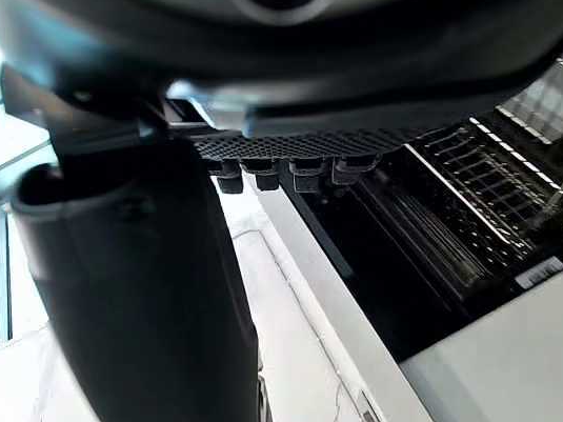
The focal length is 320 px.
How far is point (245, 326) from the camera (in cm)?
7.1
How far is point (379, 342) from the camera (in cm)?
29.9
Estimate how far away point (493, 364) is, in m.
0.30
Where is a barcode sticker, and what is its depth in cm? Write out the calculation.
Pixel: (549, 267)
Edge pixels: (519, 284), (561, 261)
Span in the image = sqrt((561 - 519)^2 + (284 - 261)^2) = 48 px
Actual span ≈ 5.4 cm
Depth = focal length * actual span / span in the image = 320 * 5.4 / 48 = 36.0 cm
